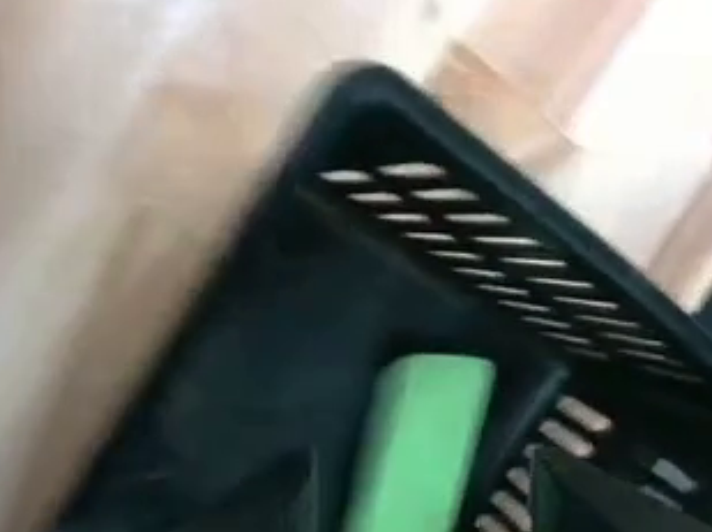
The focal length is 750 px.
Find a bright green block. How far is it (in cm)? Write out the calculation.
Location: (429, 399)
Edge pixels: (360, 457), (463, 483)
Span in pixels = √((463 - 360)² + (483 - 457)²) = 106 px
Physical span ≈ 2.4 cm
Distance = focal length × physical span / span in pixels = 750 × 2.4 / 106 = 17.0 cm
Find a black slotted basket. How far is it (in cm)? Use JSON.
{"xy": [408, 254], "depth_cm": 15.7}
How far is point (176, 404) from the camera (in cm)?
15.2
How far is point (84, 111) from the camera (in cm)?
13.2
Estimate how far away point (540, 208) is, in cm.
10.5
